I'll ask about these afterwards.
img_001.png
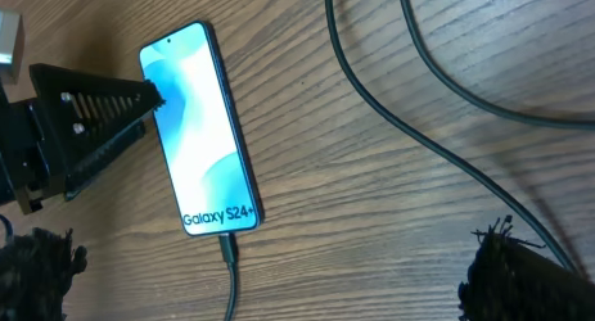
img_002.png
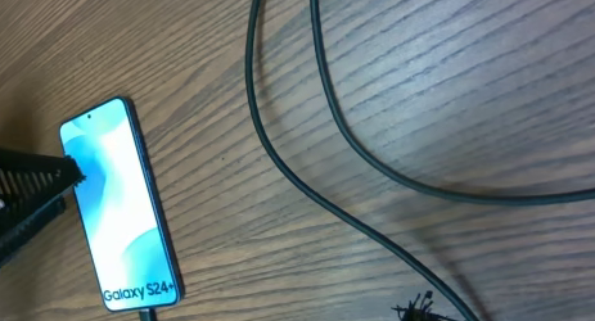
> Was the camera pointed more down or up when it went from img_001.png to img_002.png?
Up
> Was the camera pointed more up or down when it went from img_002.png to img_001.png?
Down
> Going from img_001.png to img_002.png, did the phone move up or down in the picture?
Down
